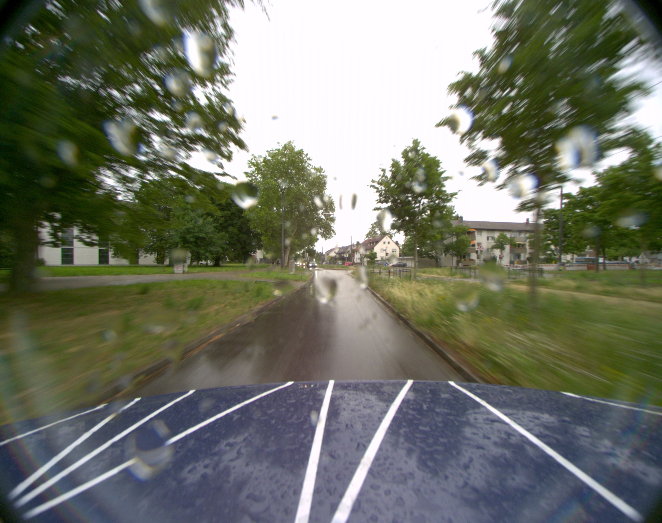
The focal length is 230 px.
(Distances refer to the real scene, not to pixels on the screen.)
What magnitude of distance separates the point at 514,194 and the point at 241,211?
118 feet

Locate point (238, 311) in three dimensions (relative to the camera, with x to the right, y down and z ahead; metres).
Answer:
(-2.94, 1.50, 7.29)

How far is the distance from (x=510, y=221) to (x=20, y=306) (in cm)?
7843

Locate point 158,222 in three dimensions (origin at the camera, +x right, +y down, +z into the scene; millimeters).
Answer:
(-6193, -1477, 8308)

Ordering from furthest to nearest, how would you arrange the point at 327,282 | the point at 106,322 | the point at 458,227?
the point at 458,227 → the point at 327,282 → the point at 106,322

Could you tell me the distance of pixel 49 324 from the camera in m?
4.61

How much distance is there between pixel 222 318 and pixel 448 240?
55516mm

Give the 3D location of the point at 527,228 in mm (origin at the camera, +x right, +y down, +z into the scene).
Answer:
(45786, -8305, 54630)

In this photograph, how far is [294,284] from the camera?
16.5 metres

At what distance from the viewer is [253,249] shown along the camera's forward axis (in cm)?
3953

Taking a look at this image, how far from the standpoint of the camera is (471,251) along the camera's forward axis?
168 feet

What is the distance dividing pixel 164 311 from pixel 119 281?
1088 cm

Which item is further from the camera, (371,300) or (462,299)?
(371,300)

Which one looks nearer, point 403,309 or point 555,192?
point 555,192

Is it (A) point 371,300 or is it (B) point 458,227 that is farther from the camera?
(B) point 458,227

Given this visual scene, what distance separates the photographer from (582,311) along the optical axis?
461 centimetres

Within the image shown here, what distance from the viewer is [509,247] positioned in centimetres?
5466

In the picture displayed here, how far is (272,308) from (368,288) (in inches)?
233

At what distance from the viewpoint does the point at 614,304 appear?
27.8ft

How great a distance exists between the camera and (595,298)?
969cm

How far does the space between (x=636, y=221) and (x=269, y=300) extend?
1655cm

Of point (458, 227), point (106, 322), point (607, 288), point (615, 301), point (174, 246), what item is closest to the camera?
point (106, 322)

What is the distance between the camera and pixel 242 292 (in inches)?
411
